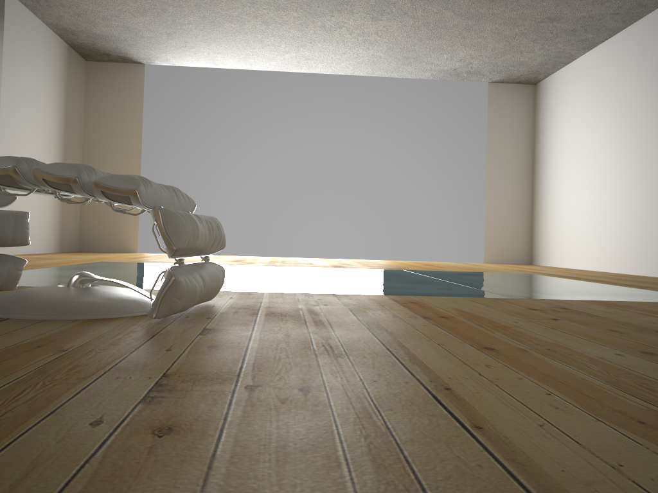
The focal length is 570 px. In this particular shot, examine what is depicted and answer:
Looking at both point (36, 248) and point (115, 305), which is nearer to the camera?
point (115, 305)

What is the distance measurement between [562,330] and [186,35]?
5734mm

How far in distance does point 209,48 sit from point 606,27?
4288 mm

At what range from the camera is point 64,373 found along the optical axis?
919mm

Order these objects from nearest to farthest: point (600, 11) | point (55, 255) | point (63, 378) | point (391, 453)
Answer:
point (391, 453)
point (63, 378)
point (600, 11)
point (55, 255)

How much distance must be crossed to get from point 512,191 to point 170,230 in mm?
6893

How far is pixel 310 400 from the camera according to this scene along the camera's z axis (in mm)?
809

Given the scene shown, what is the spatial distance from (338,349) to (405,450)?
22.7 inches

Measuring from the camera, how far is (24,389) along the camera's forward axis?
0.82m

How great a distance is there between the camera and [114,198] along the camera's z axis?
151 cm

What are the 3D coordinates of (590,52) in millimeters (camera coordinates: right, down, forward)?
(2916, -1974, 6342)

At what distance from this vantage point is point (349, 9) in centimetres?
543

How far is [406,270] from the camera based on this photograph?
483 centimetres

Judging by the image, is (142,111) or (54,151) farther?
(142,111)

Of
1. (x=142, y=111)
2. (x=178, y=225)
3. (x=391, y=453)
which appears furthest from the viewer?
(x=142, y=111)

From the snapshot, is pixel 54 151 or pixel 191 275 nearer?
pixel 191 275

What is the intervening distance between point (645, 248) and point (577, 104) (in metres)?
2.11

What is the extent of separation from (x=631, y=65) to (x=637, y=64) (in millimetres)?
86

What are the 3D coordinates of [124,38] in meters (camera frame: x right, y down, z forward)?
(-2.30, -2.16, 6.43)

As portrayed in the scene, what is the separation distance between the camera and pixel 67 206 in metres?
6.85

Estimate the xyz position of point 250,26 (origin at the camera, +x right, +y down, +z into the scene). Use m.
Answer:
(-0.82, -2.12, 5.96)

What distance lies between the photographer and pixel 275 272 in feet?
12.9

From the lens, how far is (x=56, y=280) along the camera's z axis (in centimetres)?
272
